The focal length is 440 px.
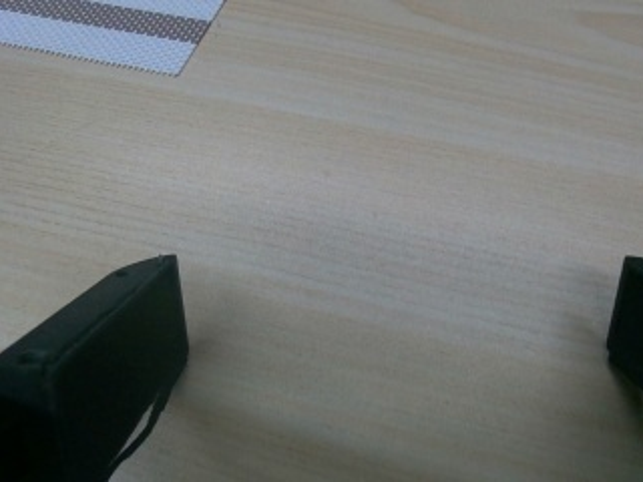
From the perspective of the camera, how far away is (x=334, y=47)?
0.460ft

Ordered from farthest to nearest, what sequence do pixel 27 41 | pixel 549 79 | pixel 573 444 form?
pixel 27 41 → pixel 549 79 → pixel 573 444

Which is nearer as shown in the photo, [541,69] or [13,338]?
[13,338]

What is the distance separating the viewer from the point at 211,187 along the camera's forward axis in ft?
0.389

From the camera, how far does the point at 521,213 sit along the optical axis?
108 mm

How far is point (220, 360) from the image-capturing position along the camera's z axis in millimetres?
98

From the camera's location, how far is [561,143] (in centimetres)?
11.7

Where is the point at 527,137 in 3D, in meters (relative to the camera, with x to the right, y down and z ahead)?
(0.058, -0.029, 0.119)

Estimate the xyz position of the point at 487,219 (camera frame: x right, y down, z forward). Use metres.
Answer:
(0.042, -0.005, 0.108)

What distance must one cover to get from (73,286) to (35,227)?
22 mm

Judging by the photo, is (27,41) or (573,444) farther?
(27,41)

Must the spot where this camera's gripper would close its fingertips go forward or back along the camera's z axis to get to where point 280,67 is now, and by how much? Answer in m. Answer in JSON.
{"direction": "forward", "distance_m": 0.026}

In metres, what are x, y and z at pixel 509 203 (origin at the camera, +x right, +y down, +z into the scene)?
(0.049, -0.010, 0.110)

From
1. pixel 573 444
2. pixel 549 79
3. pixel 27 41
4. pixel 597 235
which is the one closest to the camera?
pixel 573 444

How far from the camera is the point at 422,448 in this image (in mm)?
86

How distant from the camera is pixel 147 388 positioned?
73 mm

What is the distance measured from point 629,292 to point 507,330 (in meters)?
0.027

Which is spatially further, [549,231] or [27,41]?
[27,41]

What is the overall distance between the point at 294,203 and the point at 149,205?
0.038 m

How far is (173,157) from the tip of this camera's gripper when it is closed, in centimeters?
6.7

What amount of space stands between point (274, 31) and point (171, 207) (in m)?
0.071

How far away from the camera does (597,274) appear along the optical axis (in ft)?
0.326

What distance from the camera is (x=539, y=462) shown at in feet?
0.272

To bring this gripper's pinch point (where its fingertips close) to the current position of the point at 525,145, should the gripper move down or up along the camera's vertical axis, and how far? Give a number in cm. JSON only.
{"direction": "up", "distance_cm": 3.3}

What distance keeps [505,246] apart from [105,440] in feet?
0.296

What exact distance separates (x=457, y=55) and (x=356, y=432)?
115 millimetres

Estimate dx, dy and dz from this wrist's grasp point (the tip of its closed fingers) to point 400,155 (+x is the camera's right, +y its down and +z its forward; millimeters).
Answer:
(4, -30, 8)
